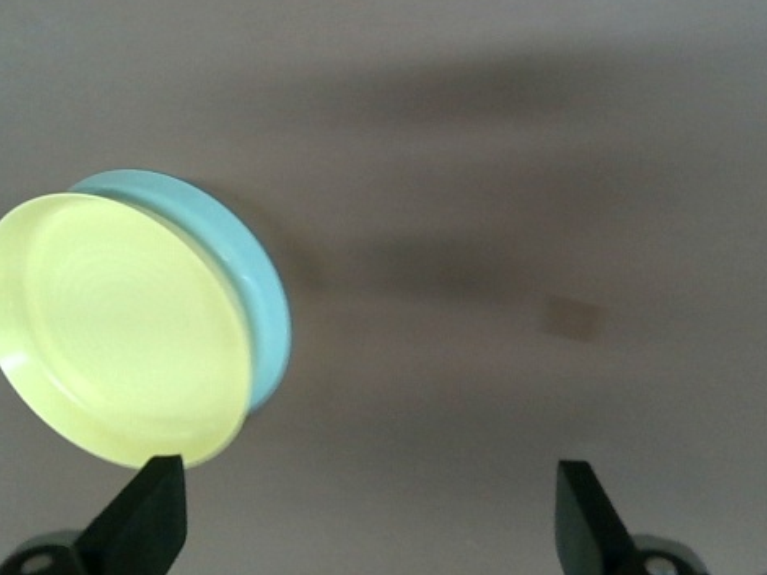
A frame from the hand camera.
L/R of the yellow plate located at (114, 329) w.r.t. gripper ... left
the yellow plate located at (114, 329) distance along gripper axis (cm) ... 21.8
